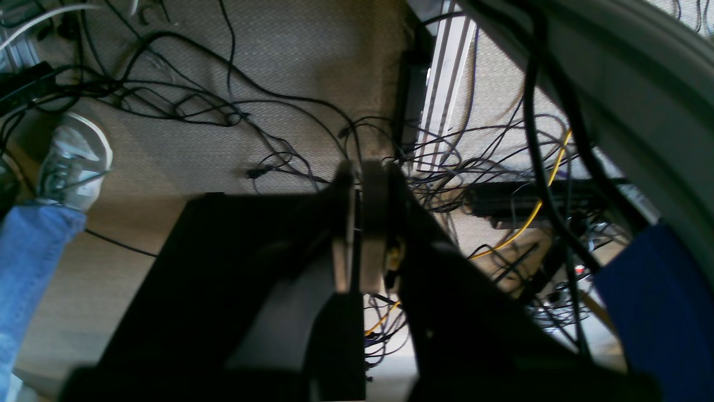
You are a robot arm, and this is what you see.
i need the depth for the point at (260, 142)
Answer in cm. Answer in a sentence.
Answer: The point at (260, 142) lies at roughly 73.5 centimetres from the camera.
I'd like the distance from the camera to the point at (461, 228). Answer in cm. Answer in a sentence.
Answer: From the viewpoint of this photo, the point at (461, 228) is 92.9 centimetres away.
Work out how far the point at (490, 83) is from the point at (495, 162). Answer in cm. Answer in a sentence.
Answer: The point at (495, 162) lies at a distance from the point at (490, 83) of about 20.6 centimetres.
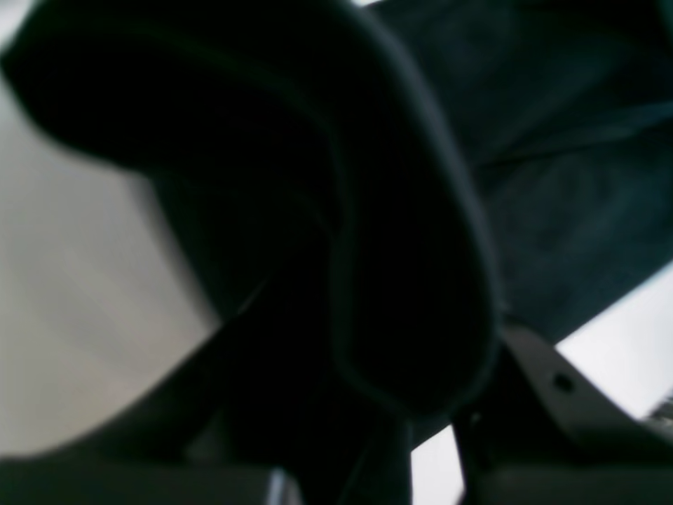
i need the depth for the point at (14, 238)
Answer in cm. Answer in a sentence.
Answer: The point at (14, 238) lies at roughly 17.8 centimetres from the camera.
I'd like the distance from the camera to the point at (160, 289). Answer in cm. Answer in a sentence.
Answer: From the viewpoint of this photo, the point at (160, 289) is 18.7 centimetres away.
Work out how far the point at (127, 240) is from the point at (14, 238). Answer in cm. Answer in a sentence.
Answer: The point at (14, 238) lies at a distance from the point at (127, 240) of about 4.3 centimetres.
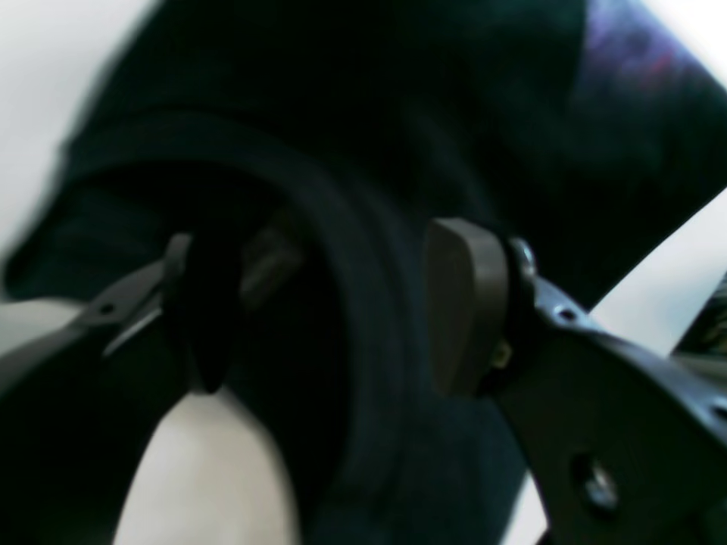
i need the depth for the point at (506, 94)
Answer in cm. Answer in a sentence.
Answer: The point at (506, 94) lies at roughly 23.7 centimetres from the camera.
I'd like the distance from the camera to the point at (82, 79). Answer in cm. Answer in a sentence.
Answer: From the viewpoint of this photo, the point at (82, 79) is 19.7 centimetres away.
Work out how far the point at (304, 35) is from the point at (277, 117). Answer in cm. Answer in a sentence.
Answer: The point at (277, 117) lies at a distance from the point at (304, 35) of about 4.5 centimetres.
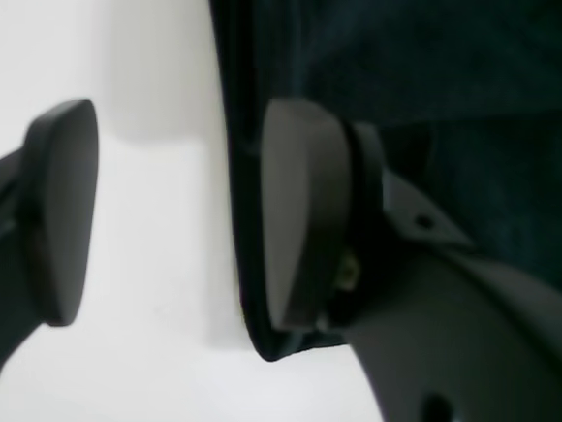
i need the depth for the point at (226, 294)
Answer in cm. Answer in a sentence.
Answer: The point at (226, 294) lies at roughly 22.4 centimetres from the camera.
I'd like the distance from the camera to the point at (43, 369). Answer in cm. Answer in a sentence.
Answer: From the viewpoint of this photo, the point at (43, 369) is 20.5 centimetres away.
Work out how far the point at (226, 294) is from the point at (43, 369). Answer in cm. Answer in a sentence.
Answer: The point at (43, 369) lies at a distance from the point at (226, 294) of about 8.1 centimetres.
